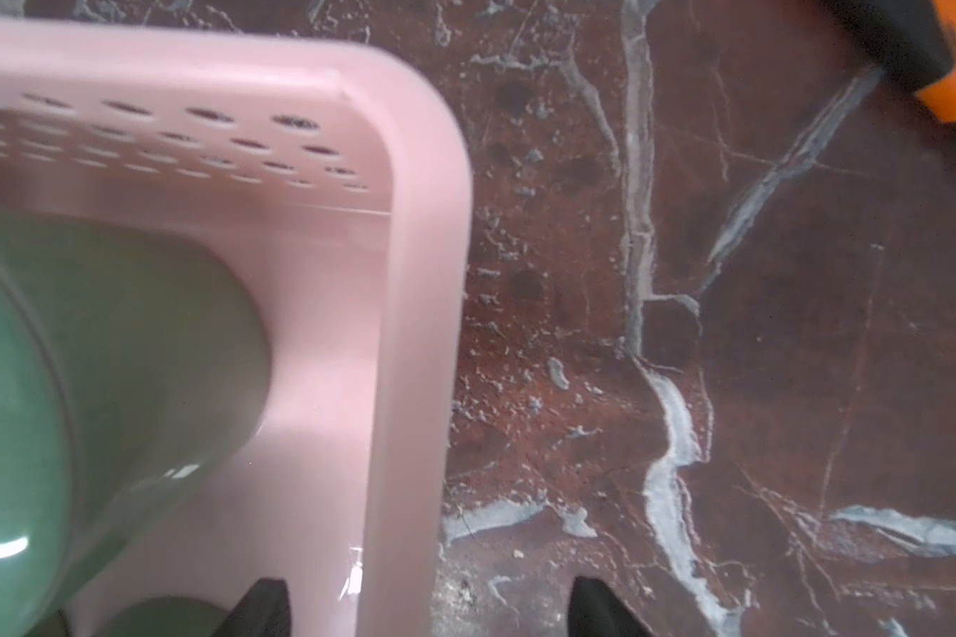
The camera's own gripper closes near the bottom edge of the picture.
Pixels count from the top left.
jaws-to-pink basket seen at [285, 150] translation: 1.2 inches to the left / 3.0 inches up / 1.5 inches forward
